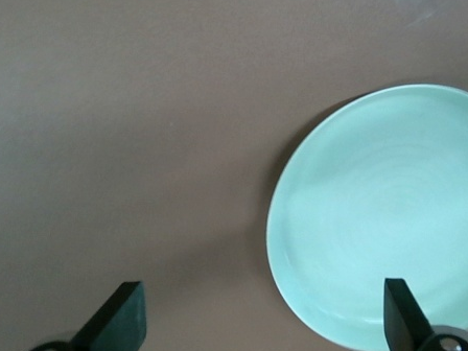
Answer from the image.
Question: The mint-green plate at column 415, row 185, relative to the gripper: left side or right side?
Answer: Right, that's it.

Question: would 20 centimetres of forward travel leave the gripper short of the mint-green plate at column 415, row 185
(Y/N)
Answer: N

